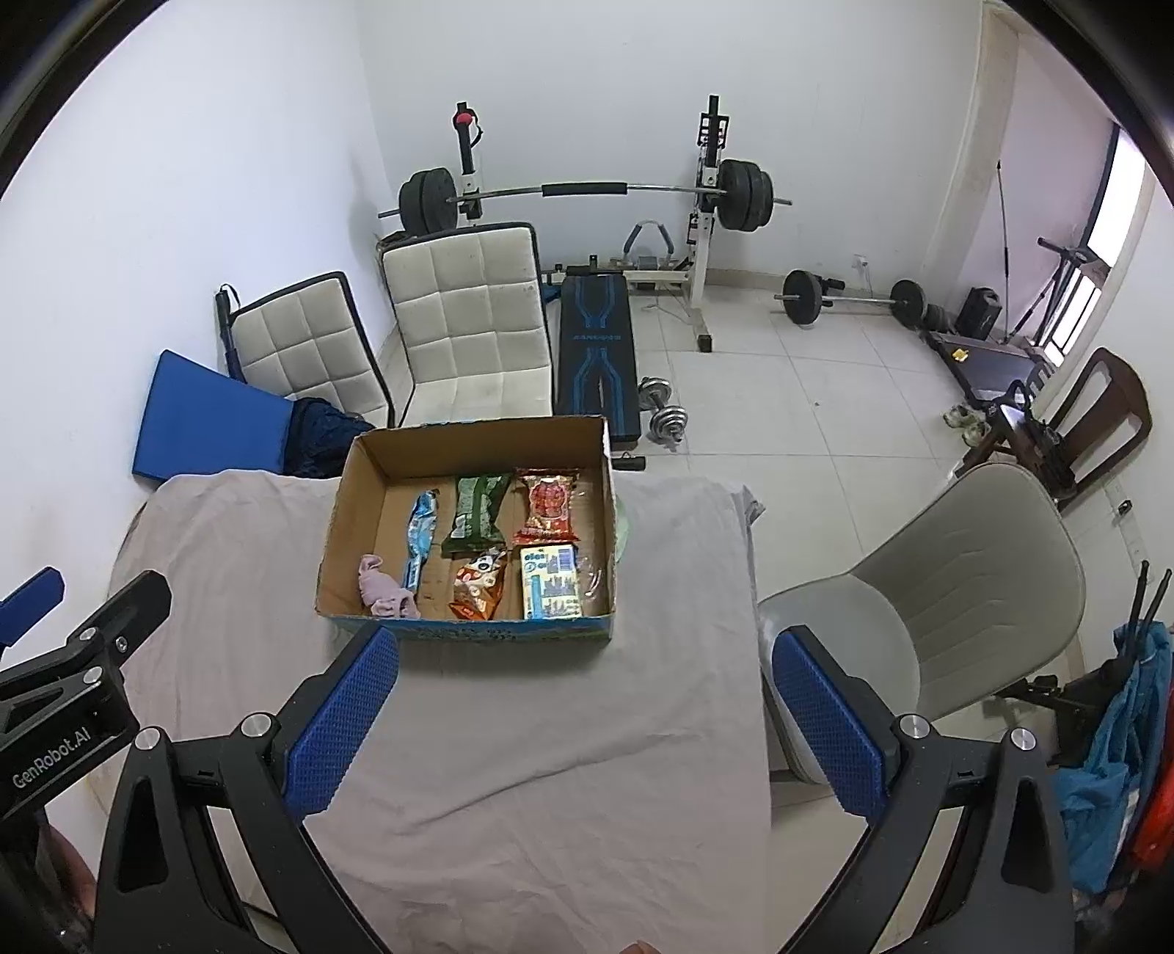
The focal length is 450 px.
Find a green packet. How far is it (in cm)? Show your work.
Pixel: (478, 494)
Edges: (471, 552), (480, 476)
Size in the image = sqrt((480 - 471)^2 + (552 - 476)^2) = 77 px
True size: about 10.2 cm
Depth = focal length * true size / size in the image = 450 * 10.2 / 77 = 59.6 cm
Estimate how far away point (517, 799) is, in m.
0.41
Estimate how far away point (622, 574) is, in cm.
55.5
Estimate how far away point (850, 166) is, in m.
1.43
